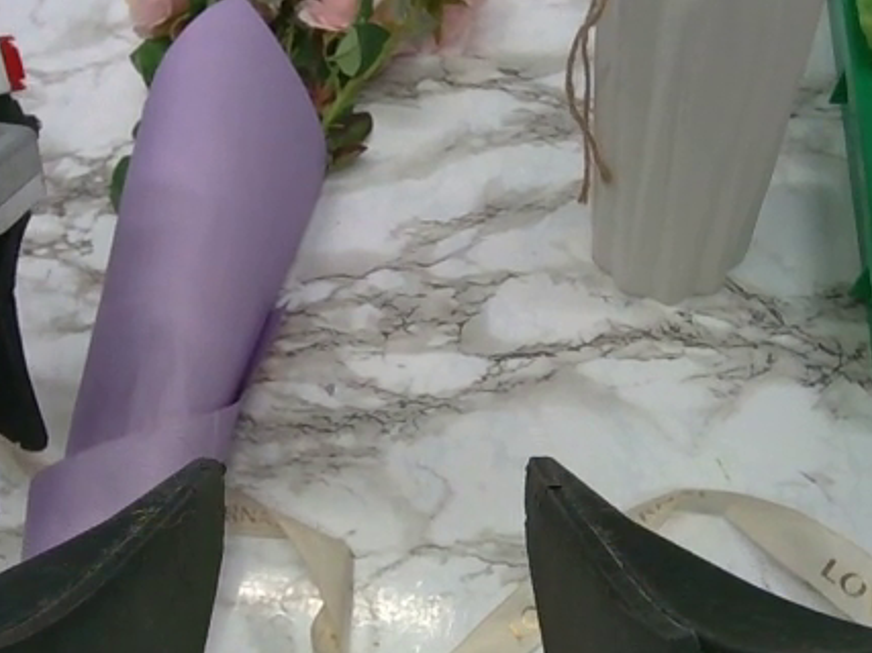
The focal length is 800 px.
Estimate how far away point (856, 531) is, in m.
0.355
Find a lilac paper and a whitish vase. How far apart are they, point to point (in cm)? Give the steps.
Lilac paper: at (227, 164), depth ≈ 41.5 cm
Whitish vase: at (705, 35), depth ≈ 26.7 cm
Offset across the image ≈ 19.3 cm
Depth offset = 41.5 - 26.7 = 14.8 cm
Straight-line distance = √(offset across the image² + depth offset²) = √(19.3² + 14.8²) = 24.3 cm
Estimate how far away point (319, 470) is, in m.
0.416
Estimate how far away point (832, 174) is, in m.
0.434
